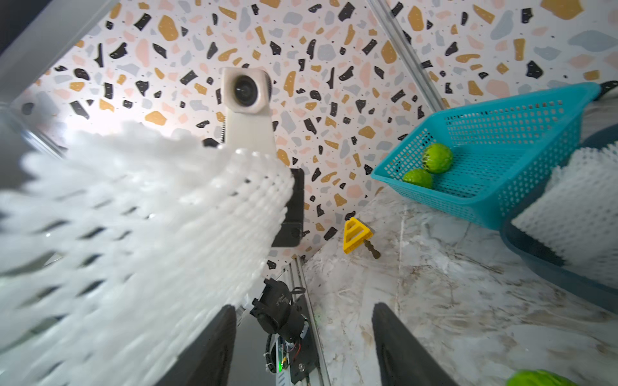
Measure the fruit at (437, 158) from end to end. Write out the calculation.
Physical span: about 7.3 cm
Endpoints: (437, 143), (437, 173)
Span in the image = 173 - 143 = 30 px
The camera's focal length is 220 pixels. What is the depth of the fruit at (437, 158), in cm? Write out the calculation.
Depth = focal length * physical span / span in the image = 220 * 7.3 / 30 = 53.5 cm
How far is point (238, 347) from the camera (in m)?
0.674
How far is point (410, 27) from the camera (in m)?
0.667
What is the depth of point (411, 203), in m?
0.591
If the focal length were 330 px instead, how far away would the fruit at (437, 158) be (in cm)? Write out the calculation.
Depth = focal length * physical span / span in the image = 330 * 7.3 / 30 = 80.3 cm
